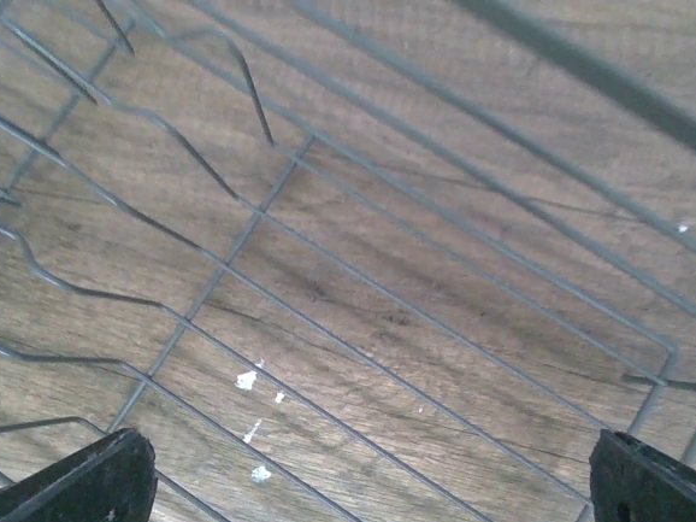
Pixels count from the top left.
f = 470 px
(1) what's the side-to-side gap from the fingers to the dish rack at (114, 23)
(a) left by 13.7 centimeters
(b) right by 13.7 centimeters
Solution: (a)
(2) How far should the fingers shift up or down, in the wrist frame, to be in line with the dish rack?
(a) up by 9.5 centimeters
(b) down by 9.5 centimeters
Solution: (a)
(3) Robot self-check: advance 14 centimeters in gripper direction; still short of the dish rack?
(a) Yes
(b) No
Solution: (a)
